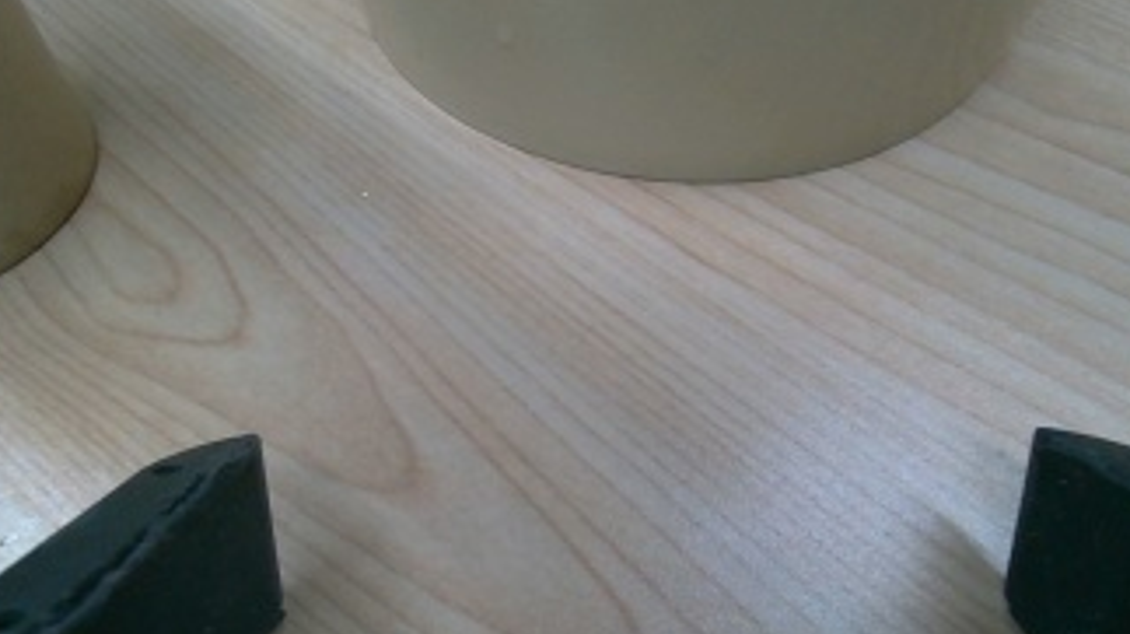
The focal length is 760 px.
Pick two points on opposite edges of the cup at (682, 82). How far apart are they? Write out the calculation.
True span ≈ 9.7 cm
Edges: (414, 82), (977, 82)
Apparent span = 977 − 414 = 563 px
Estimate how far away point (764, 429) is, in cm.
10.7
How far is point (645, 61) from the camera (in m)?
0.107
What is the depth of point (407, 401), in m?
0.108
